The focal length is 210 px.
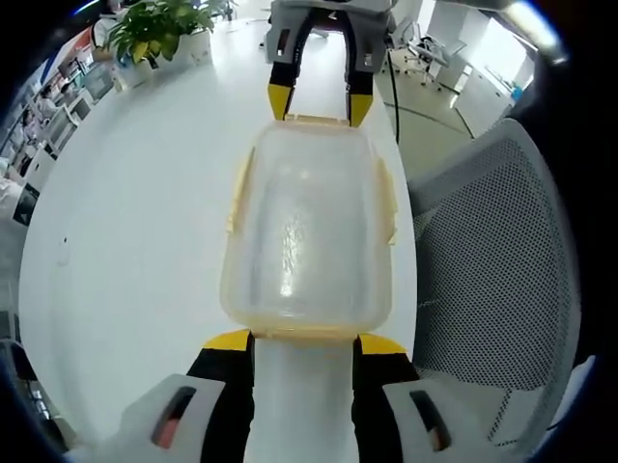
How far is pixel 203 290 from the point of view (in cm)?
18.1

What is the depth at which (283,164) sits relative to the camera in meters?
0.197

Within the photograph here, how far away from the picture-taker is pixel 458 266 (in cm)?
18.3

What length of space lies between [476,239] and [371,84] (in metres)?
0.188

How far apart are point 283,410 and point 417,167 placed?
1631mm

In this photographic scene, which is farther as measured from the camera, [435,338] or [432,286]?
[432,286]

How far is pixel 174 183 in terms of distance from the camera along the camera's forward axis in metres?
0.223

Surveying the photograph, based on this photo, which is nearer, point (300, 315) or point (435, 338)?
point (300, 315)

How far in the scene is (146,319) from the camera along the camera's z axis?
0.538ft

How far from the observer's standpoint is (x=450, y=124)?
1.596m

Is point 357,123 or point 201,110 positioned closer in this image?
point 357,123

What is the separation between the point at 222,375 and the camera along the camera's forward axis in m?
0.061

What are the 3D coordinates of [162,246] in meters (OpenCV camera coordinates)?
(-0.165, 0.009, 0.194)

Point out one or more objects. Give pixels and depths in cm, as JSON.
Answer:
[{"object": "container", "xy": [307, 227], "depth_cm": 17.8}, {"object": "white table", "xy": [135, 212], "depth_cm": 20.7}]

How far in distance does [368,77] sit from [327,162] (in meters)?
0.098

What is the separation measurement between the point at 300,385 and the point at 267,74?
518 mm

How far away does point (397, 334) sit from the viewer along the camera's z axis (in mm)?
175

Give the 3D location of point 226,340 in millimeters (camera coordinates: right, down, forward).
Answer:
(-41, 52, 90)
